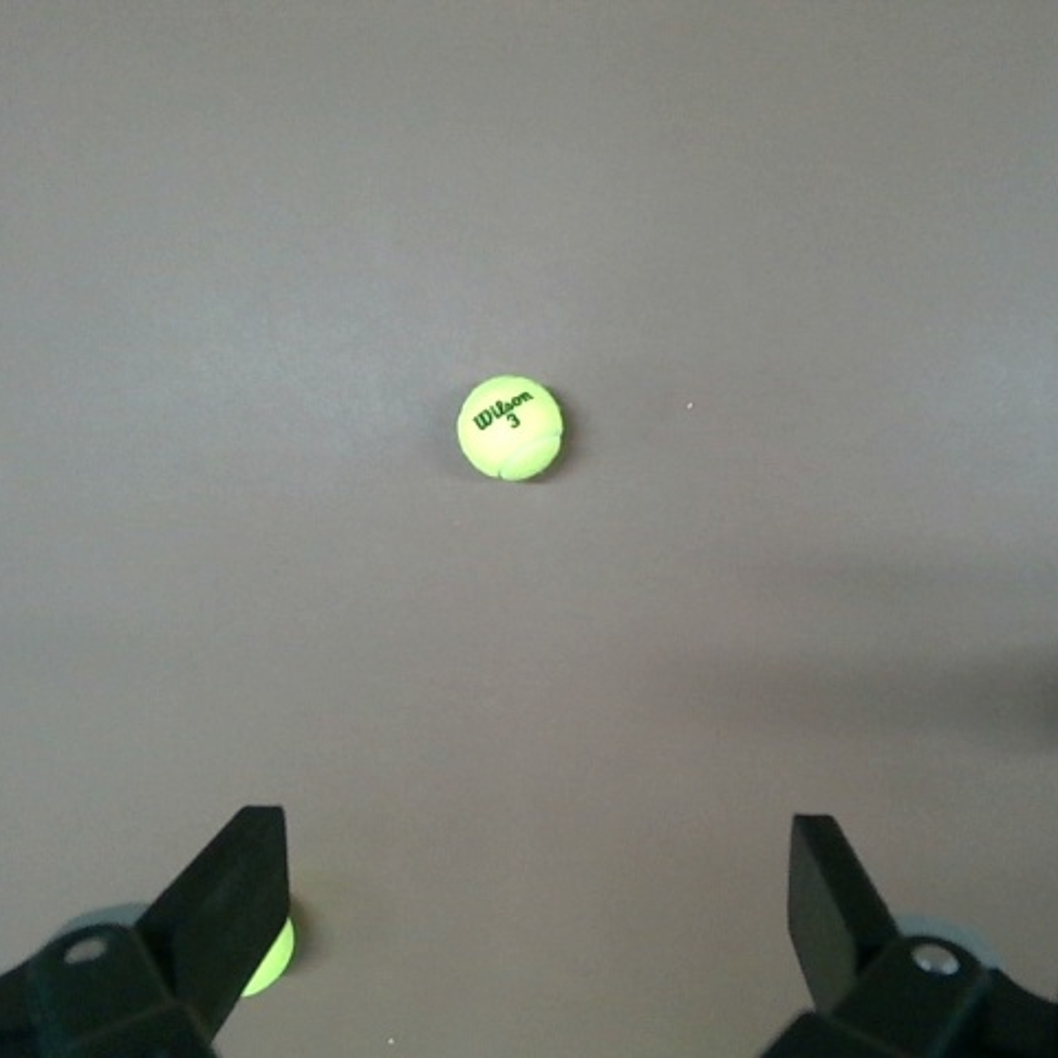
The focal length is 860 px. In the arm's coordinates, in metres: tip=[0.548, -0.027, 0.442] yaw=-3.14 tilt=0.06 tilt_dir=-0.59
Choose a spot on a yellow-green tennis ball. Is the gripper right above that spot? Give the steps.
Yellow-green tennis ball: at (510, 417)
Where the gripper would land: (609, 589)
Gap right in the picture ≈ -0.060 m
Gap up in the picture ≈ 0.118 m
Picture right, in the arm's axes = (cos(yaw), sin(yaw)) = (cos(-3.14), sin(-3.14)) = (-1.000, -0.002)
Picture up, in the arm's axes = (-sin(yaw), cos(yaw)) = (0.002, -1.000)
Move = gap right × picture right + gap up × picture up = -0.060 × (-1.000, -0.002) + 0.118 × (0.002, -1.000) = (0.060, -0.118) m
Target = tip + move = (0.548, -0.027) + (0.060, -0.118) = (0.608, -0.145) m
Distance to move = √(0.060² + (-0.118)²) = 0.132 m
Lined up (within 0.02 m)? 0.132 ≥ 0.02, so no
